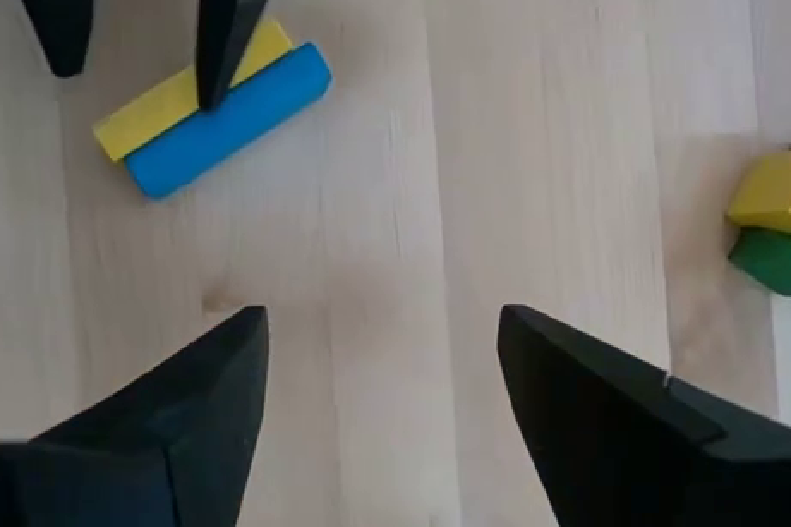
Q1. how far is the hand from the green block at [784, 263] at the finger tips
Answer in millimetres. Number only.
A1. 191

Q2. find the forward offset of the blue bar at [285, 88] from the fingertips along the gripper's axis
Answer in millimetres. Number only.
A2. 99

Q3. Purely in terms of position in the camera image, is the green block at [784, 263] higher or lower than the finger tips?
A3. higher

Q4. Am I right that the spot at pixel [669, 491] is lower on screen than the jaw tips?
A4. yes

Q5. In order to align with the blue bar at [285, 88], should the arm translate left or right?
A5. left

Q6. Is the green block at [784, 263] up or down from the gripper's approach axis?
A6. down

